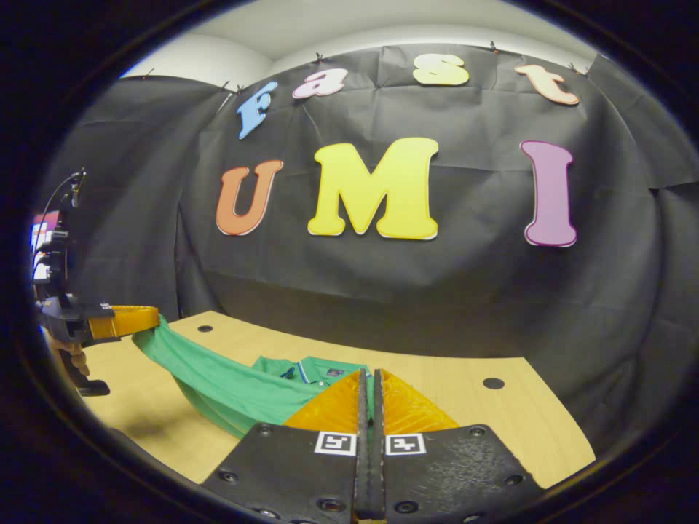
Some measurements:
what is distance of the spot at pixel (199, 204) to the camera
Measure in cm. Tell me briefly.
80.7 centimetres from the camera.
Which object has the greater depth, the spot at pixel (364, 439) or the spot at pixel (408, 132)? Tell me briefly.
The farther one is the spot at pixel (408, 132).
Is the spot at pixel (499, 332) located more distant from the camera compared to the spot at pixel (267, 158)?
No.
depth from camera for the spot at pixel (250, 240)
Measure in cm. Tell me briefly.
It's 71.8 centimetres away.
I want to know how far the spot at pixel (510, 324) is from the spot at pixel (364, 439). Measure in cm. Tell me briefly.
I get 58.1 centimetres.
